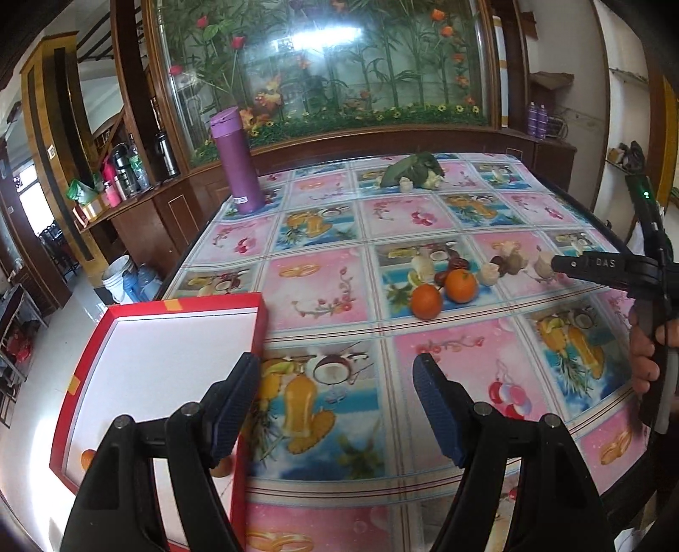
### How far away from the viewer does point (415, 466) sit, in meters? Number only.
0.146

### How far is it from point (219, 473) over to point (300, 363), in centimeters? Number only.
12.2

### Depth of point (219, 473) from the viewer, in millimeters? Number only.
141

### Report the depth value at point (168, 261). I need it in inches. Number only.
54.5

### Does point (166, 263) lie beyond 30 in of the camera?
yes

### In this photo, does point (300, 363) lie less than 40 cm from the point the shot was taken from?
yes

